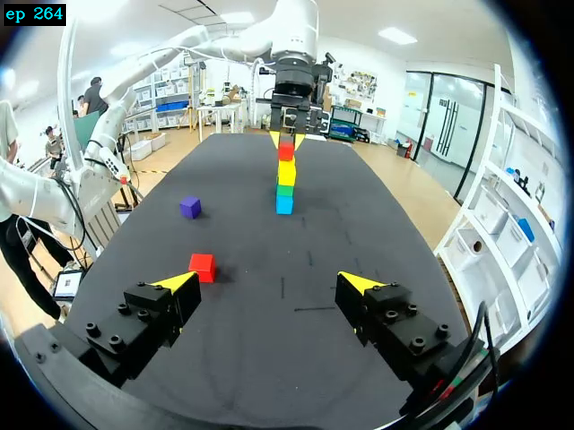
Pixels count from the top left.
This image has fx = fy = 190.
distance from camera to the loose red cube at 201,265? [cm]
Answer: 23.2
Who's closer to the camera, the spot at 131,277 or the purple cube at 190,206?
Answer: spot at 131,277
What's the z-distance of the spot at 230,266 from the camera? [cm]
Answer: 27.2
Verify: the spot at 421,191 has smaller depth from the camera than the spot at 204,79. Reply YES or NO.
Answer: YES
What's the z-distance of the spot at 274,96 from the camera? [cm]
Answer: 32.5
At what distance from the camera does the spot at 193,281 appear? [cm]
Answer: 9.6
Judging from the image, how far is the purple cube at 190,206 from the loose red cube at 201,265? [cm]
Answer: 14.1
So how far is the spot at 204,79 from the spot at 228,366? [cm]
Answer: 466.4
